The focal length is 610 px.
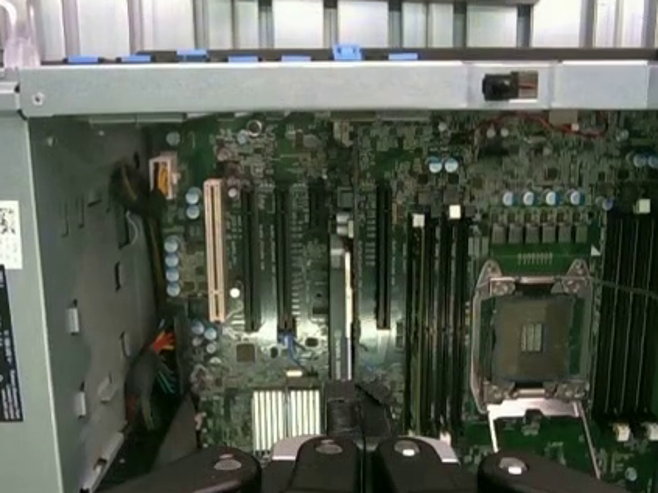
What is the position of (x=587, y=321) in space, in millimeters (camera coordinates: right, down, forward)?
(165, 47, 394)

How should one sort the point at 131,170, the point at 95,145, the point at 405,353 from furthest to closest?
the point at 405,353 → the point at 131,170 → the point at 95,145

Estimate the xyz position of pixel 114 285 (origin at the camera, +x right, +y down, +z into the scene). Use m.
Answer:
(-0.110, 0.020, 0.316)

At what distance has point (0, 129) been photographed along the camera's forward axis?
21.7cm

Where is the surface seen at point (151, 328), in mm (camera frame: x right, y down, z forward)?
(-109, 50, 379)

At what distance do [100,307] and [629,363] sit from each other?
325 mm

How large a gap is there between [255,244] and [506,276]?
0.157m

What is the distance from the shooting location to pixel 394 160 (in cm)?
36.9

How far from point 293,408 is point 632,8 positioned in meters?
0.329

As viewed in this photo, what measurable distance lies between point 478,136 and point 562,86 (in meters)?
0.152

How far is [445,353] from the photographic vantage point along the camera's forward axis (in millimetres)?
396

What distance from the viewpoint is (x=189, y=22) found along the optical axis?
0.365m

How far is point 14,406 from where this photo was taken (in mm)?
243

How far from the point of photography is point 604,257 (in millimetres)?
385

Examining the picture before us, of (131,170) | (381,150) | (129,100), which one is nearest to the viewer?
(129,100)

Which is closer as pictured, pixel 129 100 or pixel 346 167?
pixel 129 100

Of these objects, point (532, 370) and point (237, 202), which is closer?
point (237, 202)

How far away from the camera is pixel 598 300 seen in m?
0.392

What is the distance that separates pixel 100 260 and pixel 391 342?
18.7 cm

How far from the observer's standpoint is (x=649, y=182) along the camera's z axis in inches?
14.74

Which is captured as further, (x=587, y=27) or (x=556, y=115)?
(x=587, y=27)

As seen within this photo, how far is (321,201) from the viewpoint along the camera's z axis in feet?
1.217

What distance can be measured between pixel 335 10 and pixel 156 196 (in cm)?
15.7
